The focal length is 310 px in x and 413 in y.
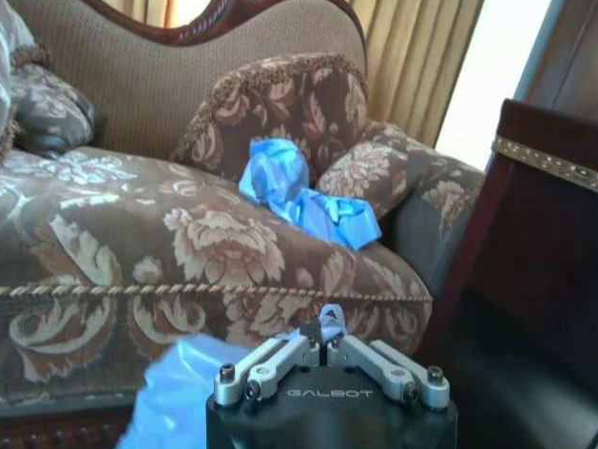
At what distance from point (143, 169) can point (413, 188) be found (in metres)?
0.87

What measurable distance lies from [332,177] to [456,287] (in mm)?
813

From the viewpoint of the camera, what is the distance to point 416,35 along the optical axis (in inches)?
98.57

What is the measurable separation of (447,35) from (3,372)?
303.8 centimetres

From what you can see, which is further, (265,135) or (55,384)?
(265,135)

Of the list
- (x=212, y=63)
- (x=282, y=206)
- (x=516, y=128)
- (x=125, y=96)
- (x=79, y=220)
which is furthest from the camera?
(x=212, y=63)

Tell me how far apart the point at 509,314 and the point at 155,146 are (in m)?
1.22

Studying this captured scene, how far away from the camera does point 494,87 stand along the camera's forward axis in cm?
202.9

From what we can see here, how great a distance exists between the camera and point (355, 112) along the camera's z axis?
1.39 metres

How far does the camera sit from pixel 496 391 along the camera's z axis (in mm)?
351

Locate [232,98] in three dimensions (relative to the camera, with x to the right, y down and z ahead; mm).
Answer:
(-240, -341, 1123)

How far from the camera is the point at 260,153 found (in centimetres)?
100.1

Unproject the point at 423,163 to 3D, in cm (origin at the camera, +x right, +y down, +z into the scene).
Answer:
(46.5, -17.2, 114.4)

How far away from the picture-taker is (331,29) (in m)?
1.52

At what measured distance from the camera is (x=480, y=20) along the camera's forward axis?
2.22 metres

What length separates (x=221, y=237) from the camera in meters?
0.68

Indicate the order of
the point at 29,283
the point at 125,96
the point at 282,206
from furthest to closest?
the point at 125,96 > the point at 282,206 > the point at 29,283

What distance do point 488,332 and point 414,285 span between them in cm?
56.4

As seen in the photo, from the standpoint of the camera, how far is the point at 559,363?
0.998 ft

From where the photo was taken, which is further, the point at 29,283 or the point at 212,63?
the point at 212,63

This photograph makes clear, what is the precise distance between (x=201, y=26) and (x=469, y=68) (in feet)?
6.37

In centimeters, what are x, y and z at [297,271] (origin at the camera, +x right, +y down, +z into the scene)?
(-0.4, 8.1, 71.0)

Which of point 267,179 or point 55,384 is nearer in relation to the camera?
point 55,384
